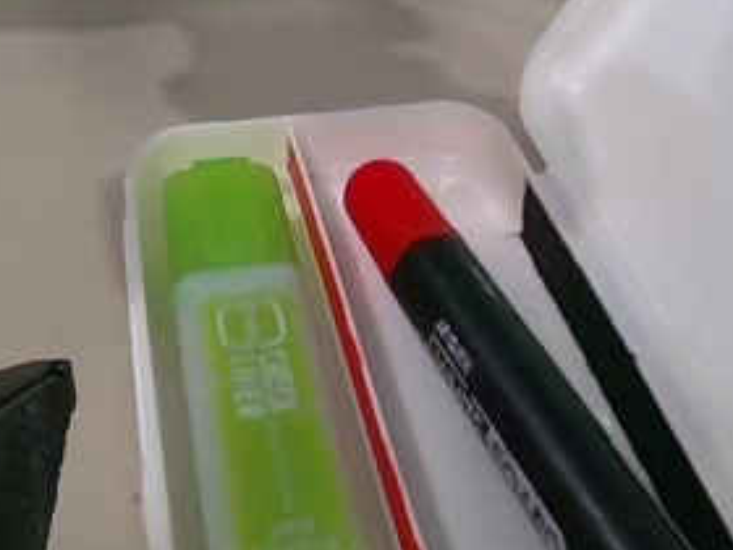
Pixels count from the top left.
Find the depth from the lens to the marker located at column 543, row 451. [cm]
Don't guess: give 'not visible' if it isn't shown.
17.6 centimeters
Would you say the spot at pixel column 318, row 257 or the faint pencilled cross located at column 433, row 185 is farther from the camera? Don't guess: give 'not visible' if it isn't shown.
not visible
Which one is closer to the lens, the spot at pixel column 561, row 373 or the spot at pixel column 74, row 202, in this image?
the spot at pixel column 561, row 373
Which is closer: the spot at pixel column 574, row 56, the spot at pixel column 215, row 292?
the spot at pixel column 215, row 292
